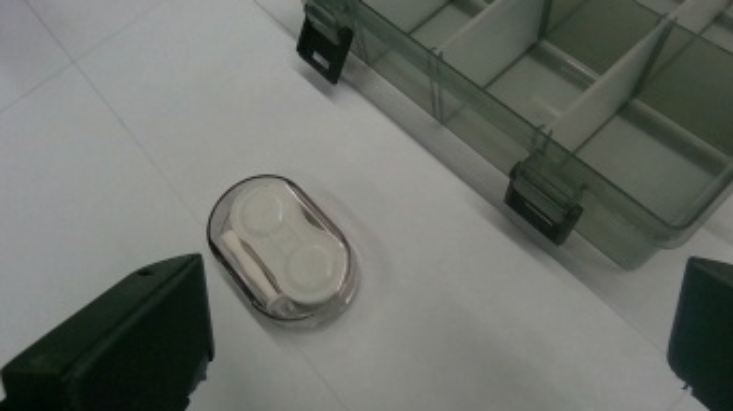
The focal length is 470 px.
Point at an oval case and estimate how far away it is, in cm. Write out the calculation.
Position in the image: (282, 250)
Endpoints: (243, 292), (323, 211)
Apparent size = √((323 - 243)² + (292 - 211)²) = 114 px
Actual size ≈ 4.1 cm
Distance from the camera = focal length × actual size / apparent size = 470 × 4.1 / 114 = 16.9 cm
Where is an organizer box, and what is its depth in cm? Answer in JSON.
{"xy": [596, 87], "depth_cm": 14.9}
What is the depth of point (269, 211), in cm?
17.6
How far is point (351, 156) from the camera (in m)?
0.201
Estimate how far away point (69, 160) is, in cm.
22.0
